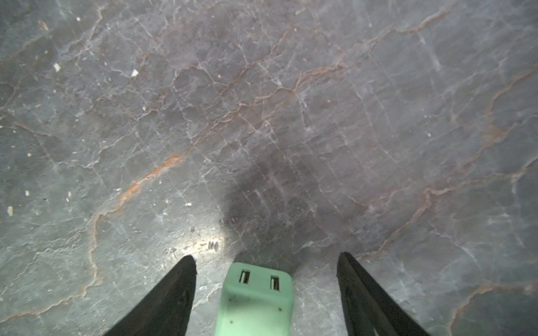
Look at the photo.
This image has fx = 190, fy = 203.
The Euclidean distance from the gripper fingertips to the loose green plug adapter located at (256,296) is 0.02 metres.
